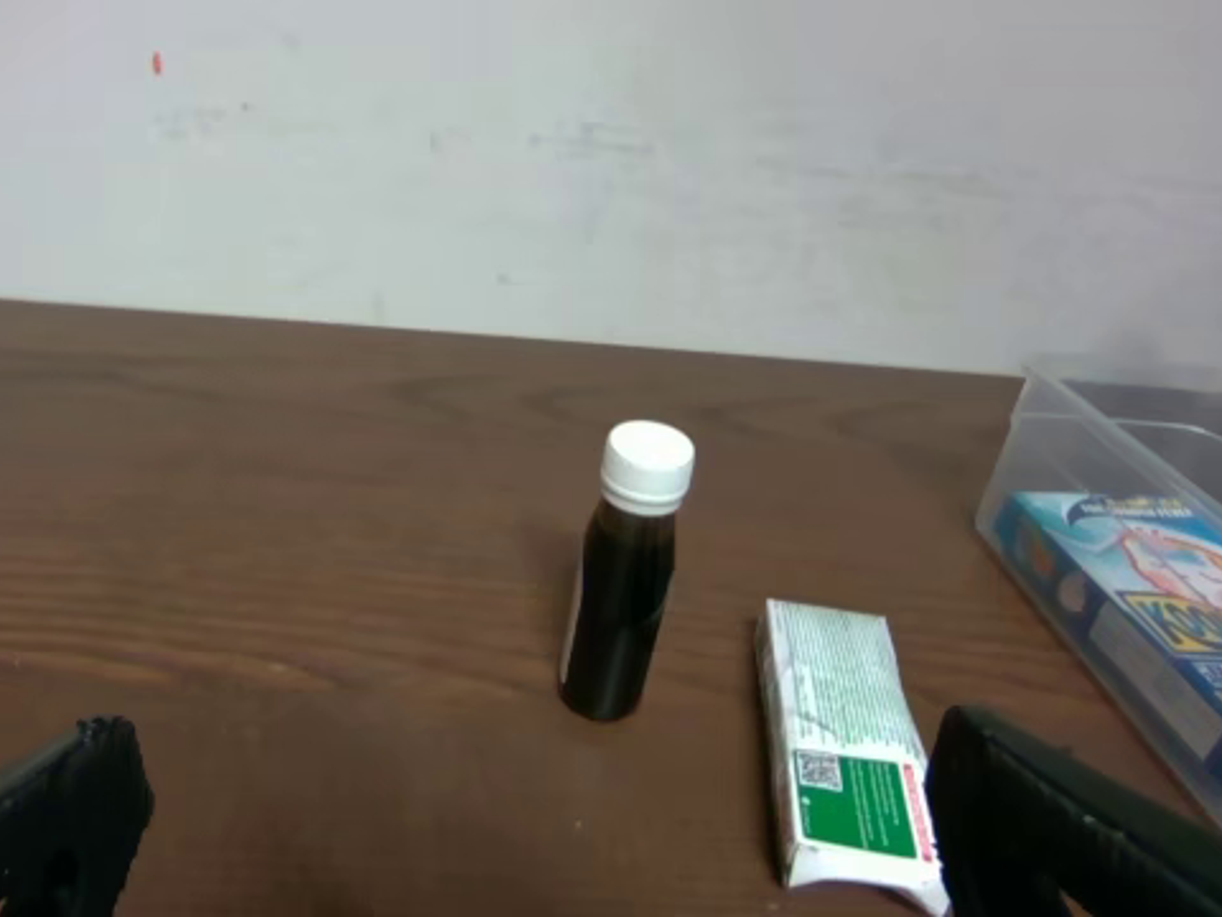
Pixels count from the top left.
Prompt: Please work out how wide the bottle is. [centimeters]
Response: ~3.2 cm

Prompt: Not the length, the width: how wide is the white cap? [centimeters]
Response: ~2.7 cm

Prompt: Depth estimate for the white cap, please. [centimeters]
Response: ~27.1 cm

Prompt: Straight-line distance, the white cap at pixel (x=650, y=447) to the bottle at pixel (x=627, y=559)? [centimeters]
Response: ~4.0 cm

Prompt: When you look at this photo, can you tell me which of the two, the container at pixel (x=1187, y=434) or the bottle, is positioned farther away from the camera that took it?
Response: the container

